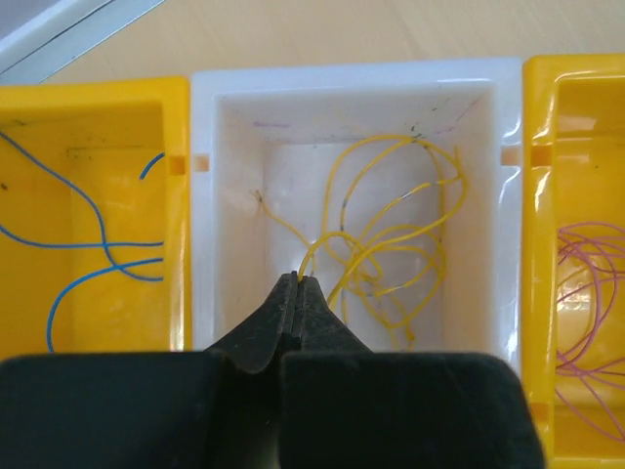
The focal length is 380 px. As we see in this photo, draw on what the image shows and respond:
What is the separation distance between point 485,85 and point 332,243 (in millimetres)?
110

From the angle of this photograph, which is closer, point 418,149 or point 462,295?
point 462,295

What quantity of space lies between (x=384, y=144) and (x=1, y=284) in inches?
8.03

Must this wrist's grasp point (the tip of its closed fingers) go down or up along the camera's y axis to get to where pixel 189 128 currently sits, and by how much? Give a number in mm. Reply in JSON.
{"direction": "up", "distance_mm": 59}

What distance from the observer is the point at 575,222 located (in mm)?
199

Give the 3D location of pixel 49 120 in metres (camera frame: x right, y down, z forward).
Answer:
(-0.116, -0.052, 0.165)

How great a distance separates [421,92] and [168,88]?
9.6cm

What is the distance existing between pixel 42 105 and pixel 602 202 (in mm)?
267

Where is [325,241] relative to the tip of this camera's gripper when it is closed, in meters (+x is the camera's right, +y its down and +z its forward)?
(0.012, -0.015, 0.064)

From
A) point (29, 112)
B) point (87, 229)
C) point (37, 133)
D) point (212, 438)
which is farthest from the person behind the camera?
point (87, 229)

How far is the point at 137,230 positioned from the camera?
224 millimetres

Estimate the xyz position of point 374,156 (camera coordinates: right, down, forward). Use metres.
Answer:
(0.032, -0.045, 0.207)

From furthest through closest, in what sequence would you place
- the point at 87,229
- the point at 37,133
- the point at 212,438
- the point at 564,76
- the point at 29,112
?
the point at 87,229
the point at 37,133
the point at 29,112
the point at 564,76
the point at 212,438

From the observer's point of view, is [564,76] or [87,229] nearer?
[564,76]

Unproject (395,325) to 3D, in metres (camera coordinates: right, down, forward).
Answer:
(0.045, 0.047, 0.211)

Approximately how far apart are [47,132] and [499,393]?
21.7 cm

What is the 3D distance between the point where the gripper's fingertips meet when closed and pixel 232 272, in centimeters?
3.4

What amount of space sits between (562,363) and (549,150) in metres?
0.127

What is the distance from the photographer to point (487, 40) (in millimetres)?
207

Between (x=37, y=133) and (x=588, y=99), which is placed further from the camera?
(x=37, y=133)

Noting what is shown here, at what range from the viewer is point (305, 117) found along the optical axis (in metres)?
0.165

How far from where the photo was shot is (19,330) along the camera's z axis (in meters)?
0.191

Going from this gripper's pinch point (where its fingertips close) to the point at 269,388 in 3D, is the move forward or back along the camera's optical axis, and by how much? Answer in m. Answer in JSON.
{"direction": "back", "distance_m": 0.098}

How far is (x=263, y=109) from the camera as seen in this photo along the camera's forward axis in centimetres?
15.5

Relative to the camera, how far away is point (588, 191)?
0.650 feet

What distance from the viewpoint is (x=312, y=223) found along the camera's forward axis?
21.4 cm

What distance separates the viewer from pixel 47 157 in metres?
0.205
